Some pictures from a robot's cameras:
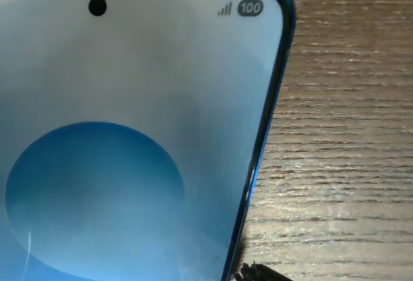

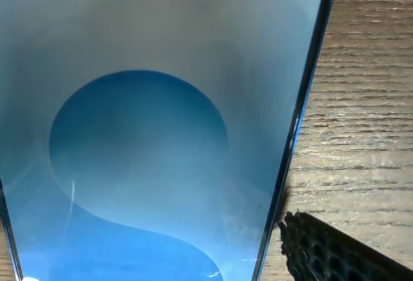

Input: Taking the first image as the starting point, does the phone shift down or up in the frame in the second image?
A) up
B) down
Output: A
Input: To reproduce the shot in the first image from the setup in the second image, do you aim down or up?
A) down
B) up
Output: B
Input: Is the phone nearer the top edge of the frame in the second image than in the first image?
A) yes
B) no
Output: A
